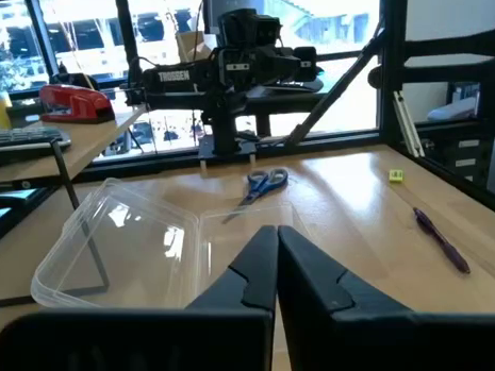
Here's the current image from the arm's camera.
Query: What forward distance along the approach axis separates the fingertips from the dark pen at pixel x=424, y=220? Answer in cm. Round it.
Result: Looks like 30 centimetres.
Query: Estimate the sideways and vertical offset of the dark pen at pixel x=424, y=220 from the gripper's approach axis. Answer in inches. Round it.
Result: Shift 9 inches right and 6 inches down.
